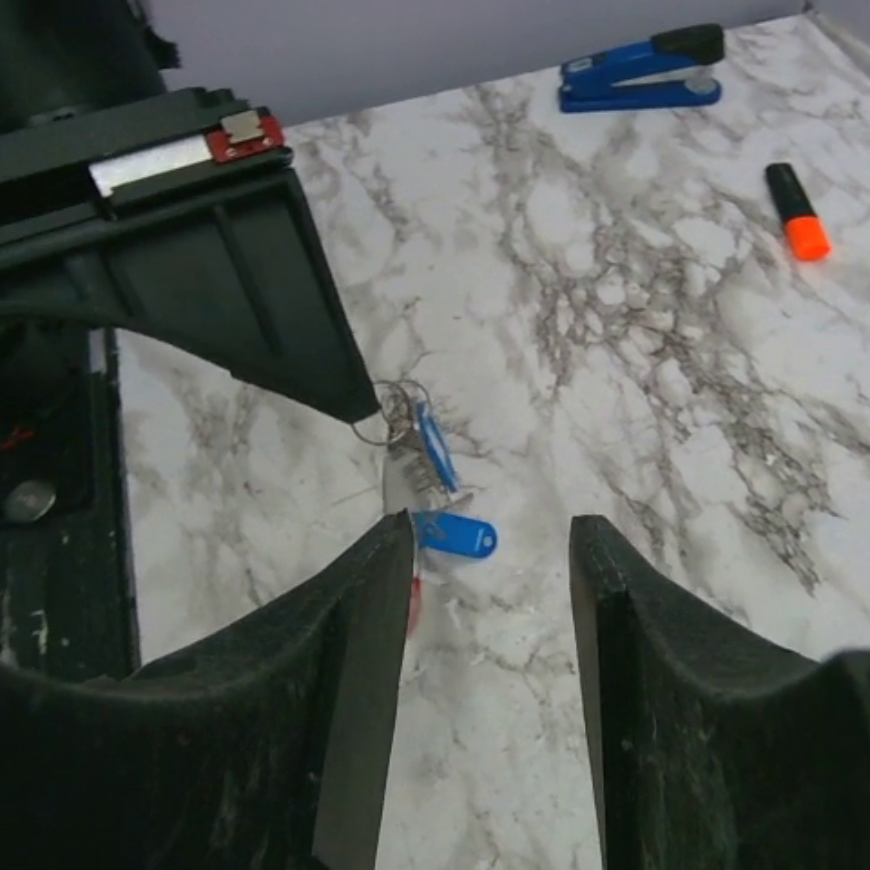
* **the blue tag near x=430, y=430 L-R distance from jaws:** 0.051 metres to the left.
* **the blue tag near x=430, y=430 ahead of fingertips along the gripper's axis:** 0.224 metres.
